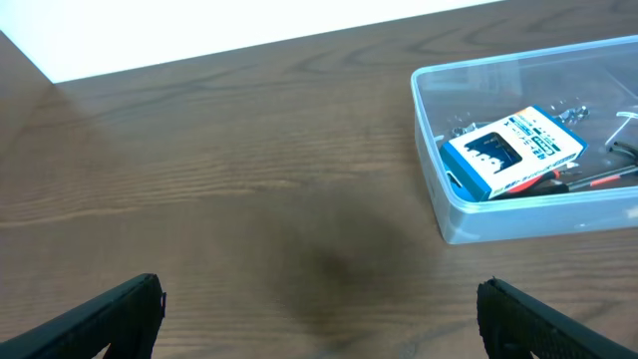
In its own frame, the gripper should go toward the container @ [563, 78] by 28.5 cm to the right and 1.3 cm up.
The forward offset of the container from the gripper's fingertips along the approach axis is 32.0 cm.
